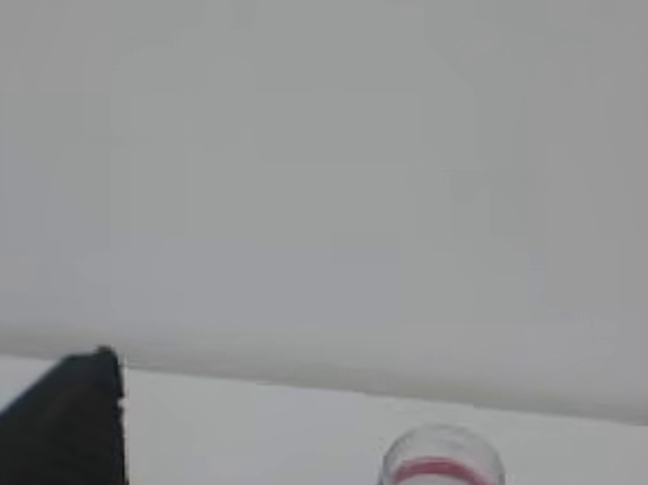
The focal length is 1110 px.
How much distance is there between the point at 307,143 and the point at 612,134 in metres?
0.148

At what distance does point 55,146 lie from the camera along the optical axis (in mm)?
558

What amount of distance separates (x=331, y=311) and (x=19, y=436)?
0.500 m

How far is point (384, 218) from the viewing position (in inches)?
22.09

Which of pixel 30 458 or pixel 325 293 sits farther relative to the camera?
pixel 325 293

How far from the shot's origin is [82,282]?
1.986 feet

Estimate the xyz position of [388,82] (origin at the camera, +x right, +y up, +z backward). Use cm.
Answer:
(3.0, 7.5, -51.7)

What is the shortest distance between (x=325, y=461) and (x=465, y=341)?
0.332 ft

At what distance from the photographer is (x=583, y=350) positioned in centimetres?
59.4

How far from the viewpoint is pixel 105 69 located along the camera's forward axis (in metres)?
0.530

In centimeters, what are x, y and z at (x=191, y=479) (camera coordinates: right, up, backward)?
(-6.2, -11.2, -54.5)

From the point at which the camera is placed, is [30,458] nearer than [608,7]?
Yes

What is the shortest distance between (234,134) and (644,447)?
26.8cm

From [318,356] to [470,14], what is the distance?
8.57 inches

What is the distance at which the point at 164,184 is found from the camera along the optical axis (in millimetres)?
564

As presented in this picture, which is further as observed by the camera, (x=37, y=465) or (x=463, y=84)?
(x=463, y=84)

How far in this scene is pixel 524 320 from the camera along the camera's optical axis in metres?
0.587

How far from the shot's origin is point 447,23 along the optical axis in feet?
1.627

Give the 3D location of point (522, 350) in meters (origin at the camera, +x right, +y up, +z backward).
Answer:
(0.107, -0.058, -0.598)

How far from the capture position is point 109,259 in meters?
0.595

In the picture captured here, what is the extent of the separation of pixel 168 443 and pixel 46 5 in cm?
21.8
